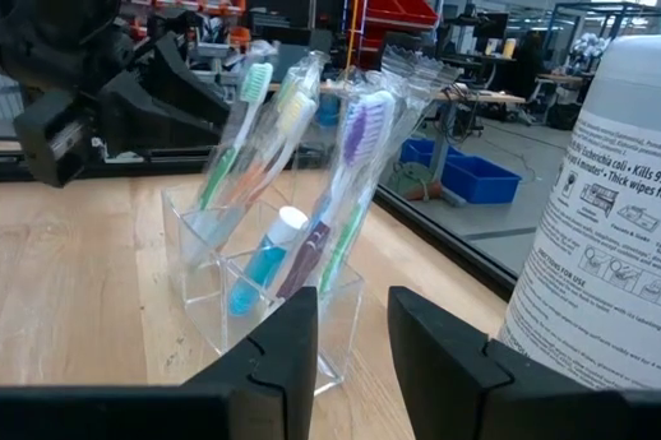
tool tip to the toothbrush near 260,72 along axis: 7.0 inches
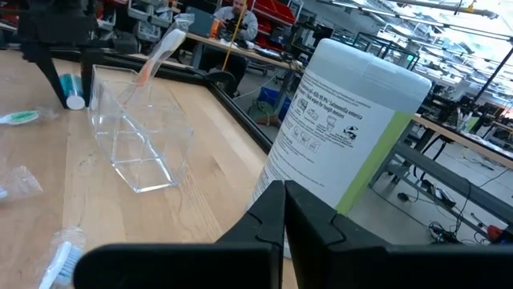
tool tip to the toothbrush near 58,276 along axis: 1.5 inches
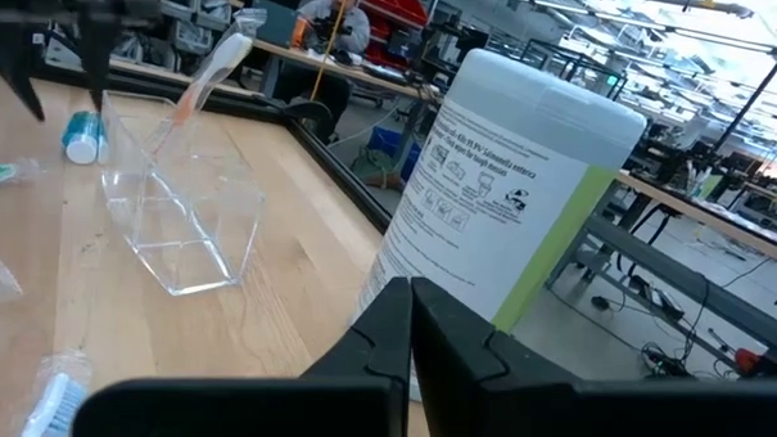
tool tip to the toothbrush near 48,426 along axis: 1.6 inches
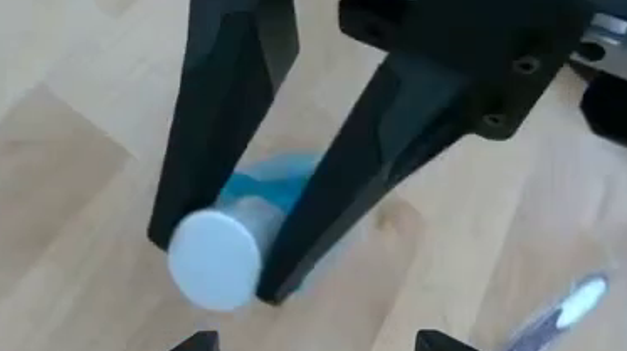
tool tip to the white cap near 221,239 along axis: 0.4 inches
